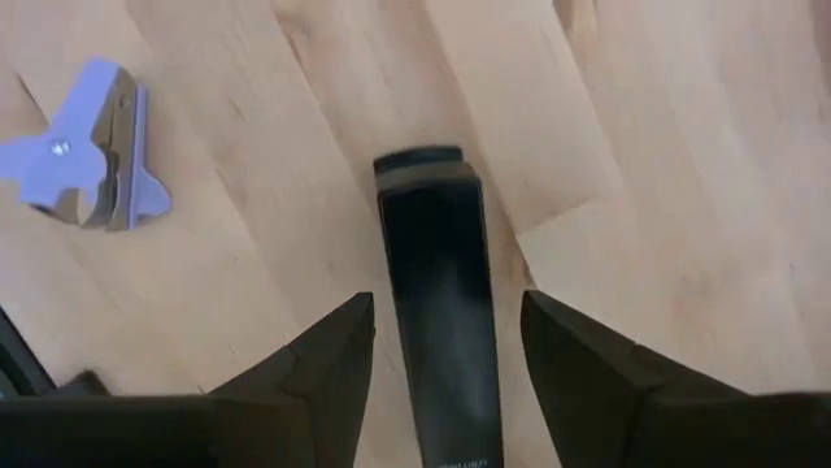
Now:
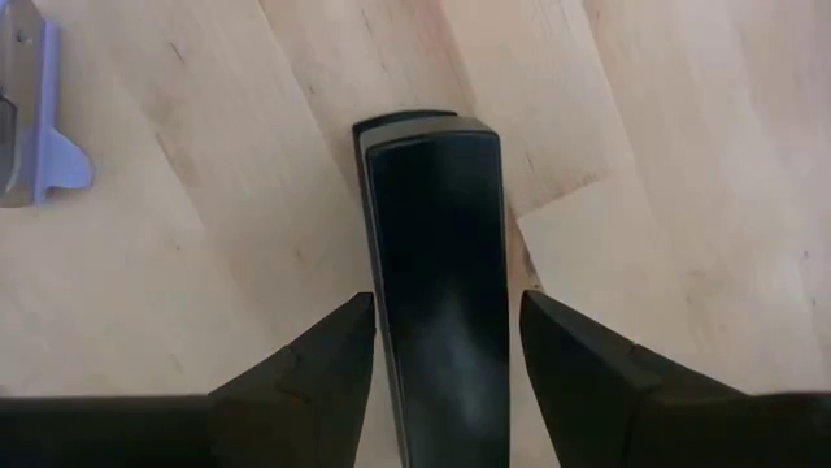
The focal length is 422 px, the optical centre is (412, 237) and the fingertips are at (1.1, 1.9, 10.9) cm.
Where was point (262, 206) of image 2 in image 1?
[301, 226]
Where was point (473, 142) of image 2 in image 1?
[461, 188]
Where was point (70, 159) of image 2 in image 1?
[154, 192]
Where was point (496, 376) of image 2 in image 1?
[487, 369]
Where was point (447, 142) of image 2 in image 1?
[441, 188]
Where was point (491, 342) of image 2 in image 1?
[482, 341]
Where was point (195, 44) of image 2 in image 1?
[248, 98]
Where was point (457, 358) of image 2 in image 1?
[454, 353]
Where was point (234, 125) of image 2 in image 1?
[278, 161]
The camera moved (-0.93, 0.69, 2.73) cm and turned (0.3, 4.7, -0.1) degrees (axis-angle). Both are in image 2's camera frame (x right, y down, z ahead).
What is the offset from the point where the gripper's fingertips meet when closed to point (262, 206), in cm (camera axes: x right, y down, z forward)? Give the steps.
In image 1: (301, 226)
Lens distortion: small
Without the rotation = (301, 226) rotated by (-0.3, -4.7, 0.1) degrees = (263, 228)
Disparity in y = 228 - 206 = 22 px
Pixels from centre = 228 - 237 = -9 px
Depth = (focal length * move down - pixels from centre * move ahead) / disparity = (422 * 0.69 - (-9) * 2.73) / 22 = (291.18 - (-24.57)) / 22 = 315.75 / 22 = 14.4 cm
Right of the camera = (x - centre x) * depth / focal length = (262 - 412) * 14.4 / 422 = -5.1 cm
Down from the camera = (y - centre y) * depth / focal length = (206 - 237) * 14.4 / 422 = -1.1 cm
From the fingertips = (right, down, depth) - fingertips = (-5.1, -1.1, 14.4) - (1.1, 1.9, 10.9) = (-6.2, -3.0, 3.5) cm
Between the fingers? no
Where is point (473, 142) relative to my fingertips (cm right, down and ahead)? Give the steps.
In image 1: (461, 188)
Lens distortion: small
Without the rotation = (461, 188) rotated by (-0.3, -4.7, 0.1) degrees = (426, 191)
Disparity in y = 191 - 142 = 49 px
Pixels from centre = 191 - 237 = -46 px
Depth = (focal length * move down - pixels from centre * move ahead) / disparity = (422 * 0.69 - (-46) * 2.73) / 49 = (291.18 - (-125.58)) / 49 = 416.76 / 49 = 8.5 cm
Right of the camera = (x - centre x) * depth / focal length = (473 - 412) * 8.5 / 422 = 1.2 cm
Down from the camera = (y - centre y) * depth / focal length = (142 - 237) * 8.5 / 422 = -1.9 cm
From the fingertips = (right, down, depth) - fingertips = (1.2, -1.9, 8.5) - (1.1, 1.9, 10.9) = (0.1, -3.8, -2.4) cm
Between the fingers? no
